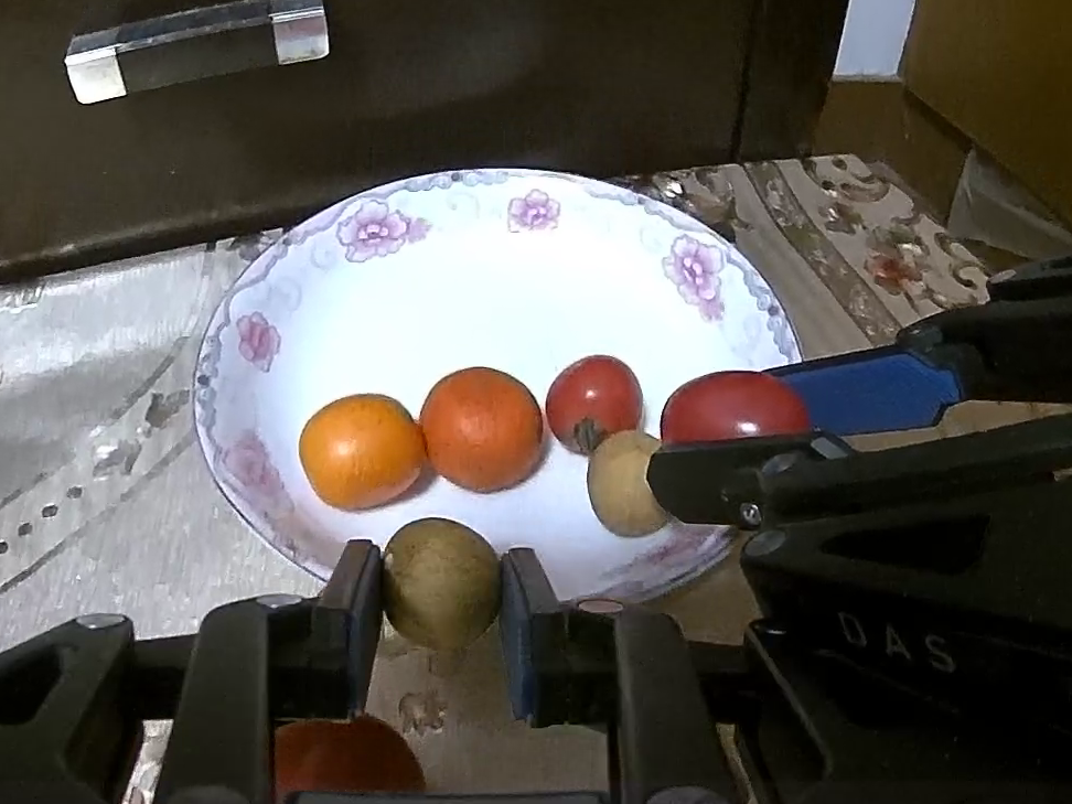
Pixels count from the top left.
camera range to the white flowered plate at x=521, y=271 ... 29.7 cm
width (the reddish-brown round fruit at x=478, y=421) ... 3.3 cm
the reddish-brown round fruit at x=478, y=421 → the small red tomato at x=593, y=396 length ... 3.5 cm
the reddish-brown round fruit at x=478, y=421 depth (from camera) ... 22.4 cm
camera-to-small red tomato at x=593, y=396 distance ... 23.1 cm
